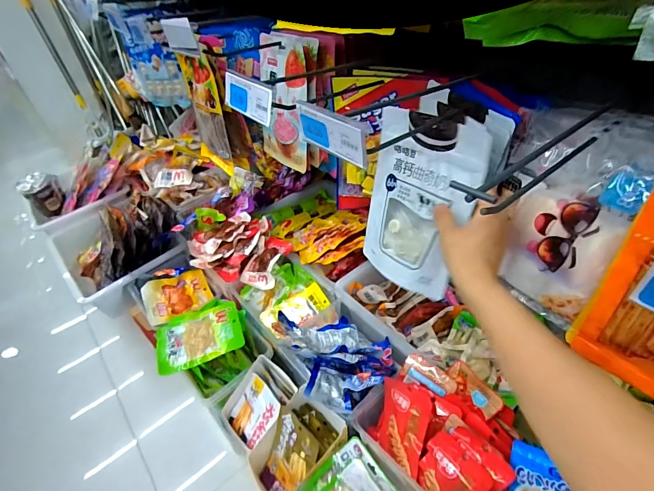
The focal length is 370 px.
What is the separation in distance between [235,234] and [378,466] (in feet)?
1.72

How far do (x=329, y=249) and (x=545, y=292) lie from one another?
0.41 m

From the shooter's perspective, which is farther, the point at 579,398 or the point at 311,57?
the point at 311,57

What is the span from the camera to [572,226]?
1.365ft

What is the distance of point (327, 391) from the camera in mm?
547

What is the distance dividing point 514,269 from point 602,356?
0.453 ft

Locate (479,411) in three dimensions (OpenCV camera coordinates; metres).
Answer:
(0.209, 0.228, 0.502)

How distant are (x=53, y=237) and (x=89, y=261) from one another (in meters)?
0.12

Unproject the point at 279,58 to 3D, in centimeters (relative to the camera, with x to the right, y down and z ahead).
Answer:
(-8.1, -32.1, 62.7)

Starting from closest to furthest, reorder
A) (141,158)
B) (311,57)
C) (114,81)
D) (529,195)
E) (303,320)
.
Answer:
1. (529,195)
2. (311,57)
3. (303,320)
4. (141,158)
5. (114,81)

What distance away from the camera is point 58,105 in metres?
1.56

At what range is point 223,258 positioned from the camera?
0.77 m

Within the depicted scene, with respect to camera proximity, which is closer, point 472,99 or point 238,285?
point 472,99

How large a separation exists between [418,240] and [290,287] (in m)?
0.38

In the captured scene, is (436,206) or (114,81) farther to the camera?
(114,81)

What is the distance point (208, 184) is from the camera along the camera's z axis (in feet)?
3.56

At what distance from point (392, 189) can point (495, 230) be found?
164 millimetres

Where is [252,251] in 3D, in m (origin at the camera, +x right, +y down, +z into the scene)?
(-0.159, 0.014, 0.775)

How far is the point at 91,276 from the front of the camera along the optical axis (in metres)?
1.02

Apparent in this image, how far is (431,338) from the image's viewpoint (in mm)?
672

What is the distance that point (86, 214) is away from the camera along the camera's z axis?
1.07 meters

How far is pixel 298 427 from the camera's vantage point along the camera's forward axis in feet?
1.89

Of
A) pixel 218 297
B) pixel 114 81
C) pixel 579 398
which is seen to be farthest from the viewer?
pixel 114 81
